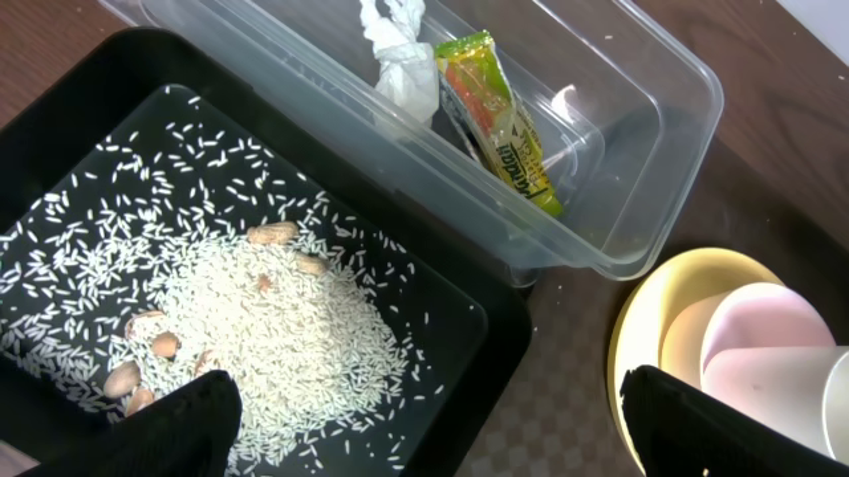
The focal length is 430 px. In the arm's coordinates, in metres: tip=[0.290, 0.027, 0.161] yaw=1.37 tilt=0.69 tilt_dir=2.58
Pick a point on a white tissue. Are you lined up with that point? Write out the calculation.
White tissue: pixel (397, 53)
Where the gripper would land if lowered vertically: (343, 345)
Error right in the picture ~ 0.021 m
Error up in the picture ~ 0.170 m
Picture right, in the arm's axes = (cos(yaw), sin(yaw)) = (cos(1.37), sin(1.37)) = (0.199, 0.980)
Picture up, in the arm's axes = (-sin(yaw), cos(yaw)) = (-0.980, 0.199)
Move = error right * picture right + error up * picture up = 0.021 * (0.199, 0.980) + 0.170 * (-0.980, 0.199) = (-0.162, 0.054) m
Goal = tip + move = (0.290, 0.027) + (-0.162, 0.054) = (0.128, 0.081) m
Distance to move = sqrt((-0.162)**2 + 0.054**2) = 0.171 m
Lined up (within 0.02 m)? 0.171 >= 0.02, so no
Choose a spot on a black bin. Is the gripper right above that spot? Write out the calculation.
Black bin: pixel (504, 358)
Where the gripper would land if lowered vertically: (343, 345)
Error right in the picture ~ 0.095 m
Error up in the picture ~ -0.007 m
Picture right, in the arm's axes = (cos(yaw), sin(yaw)) = (cos(1.37), sin(1.37)) = (0.199, 0.980)
Picture up, in the arm's axes = (-sin(yaw), cos(yaw)) = (-0.980, 0.199)
Move = error right * picture right + error up * picture up = 0.095 * (0.199, 0.980) + (-0.007) * (-0.980, 0.199) = (0.026, 0.092) m
Goal = tip + move = (0.290, 0.027) + (0.026, 0.092) = (0.316, 0.119) m
Distance to move = sqrt(0.026**2 + 0.092**2) = 0.096 m
Lined up (within 0.02 m)? 0.096 >= 0.02, so no
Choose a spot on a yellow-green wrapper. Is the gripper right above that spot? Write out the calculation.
Yellow-green wrapper: pixel (498, 119)
Where the gripper would land if lowered vertically: (343, 345)
Error right in the picture ~ 0.089 m
Error up in the picture ~ 0.143 m
Picture right, in the arm's axes = (cos(yaw), sin(yaw)) = (cos(1.37), sin(1.37)) = (0.199, 0.980)
Picture up, in the arm's axes = (-sin(yaw), cos(yaw)) = (-0.980, 0.199)
Move = error right * picture right + error up * picture up = 0.089 * (0.199, 0.980) + 0.143 * (-0.980, 0.199) = (-0.122, 0.116) m
Goal = tip + move = (0.290, 0.027) + (-0.122, 0.116) = (0.168, 0.143) m
Distance to move = sqrt((-0.122)**2 + 0.116**2) = 0.168 m
Lined up (within 0.02 m)? 0.168 >= 0.02, so no
